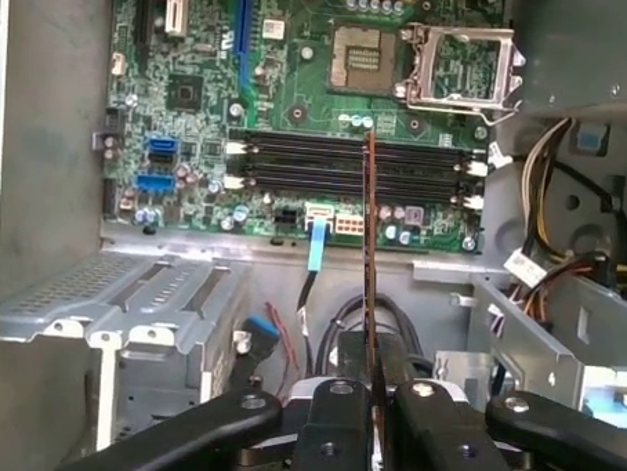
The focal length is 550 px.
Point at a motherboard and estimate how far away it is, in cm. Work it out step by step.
Position in the image: (310, 3)
Opposite edges: (113, 31), (510, 57)
Size in the image = sqrt((510 - 113)^2 + (57 - 31)^2) = 398 px
Physical size: about 24.4 cm
Distance from the camera = focal length * physical size / size in the image = 550 * 24.4 / 398 = 33.7 cm
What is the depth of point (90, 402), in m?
0.362
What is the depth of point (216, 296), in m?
0.285
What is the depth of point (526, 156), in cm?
35.6
